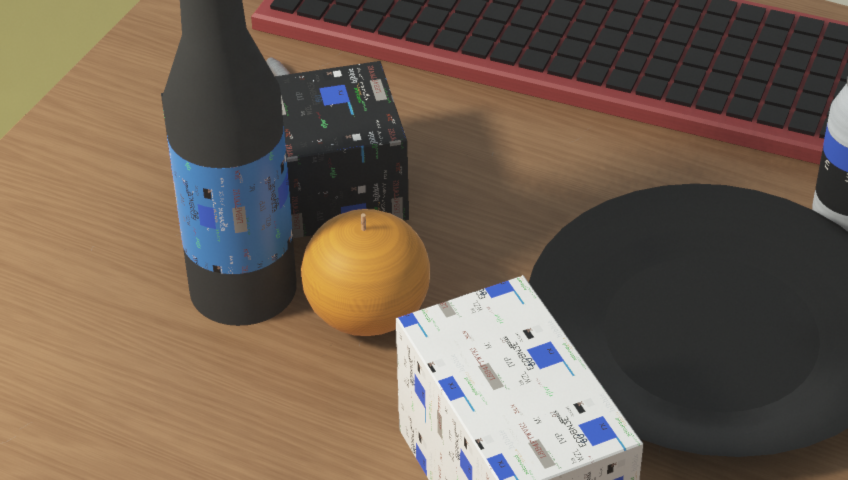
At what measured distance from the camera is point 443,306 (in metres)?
0.89

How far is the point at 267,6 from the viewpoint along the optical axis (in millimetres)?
1190

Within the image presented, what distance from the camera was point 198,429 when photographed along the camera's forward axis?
0.95m

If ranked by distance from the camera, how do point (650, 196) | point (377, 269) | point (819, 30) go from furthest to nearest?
point (819, 30) → point (650, 196) → point (377, 269)

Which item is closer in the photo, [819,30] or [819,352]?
[819,352]

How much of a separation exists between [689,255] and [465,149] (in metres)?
0.16

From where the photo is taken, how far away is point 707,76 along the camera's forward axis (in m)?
1.13

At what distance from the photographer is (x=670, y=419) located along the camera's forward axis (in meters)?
0.94

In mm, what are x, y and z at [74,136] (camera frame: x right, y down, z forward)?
(-214, -63, 1119)

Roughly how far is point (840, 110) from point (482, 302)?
0.819ft

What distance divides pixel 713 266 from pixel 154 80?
0.38 meters

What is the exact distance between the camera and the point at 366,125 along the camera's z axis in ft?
3.37

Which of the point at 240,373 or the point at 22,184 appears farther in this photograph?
the point at 22,184

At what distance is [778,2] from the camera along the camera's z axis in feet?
3.97

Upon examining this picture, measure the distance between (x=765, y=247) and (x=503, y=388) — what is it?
0.24m

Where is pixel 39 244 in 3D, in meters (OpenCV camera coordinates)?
(-0.221, 0.003, 1.049)

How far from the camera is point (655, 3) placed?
1.18 m
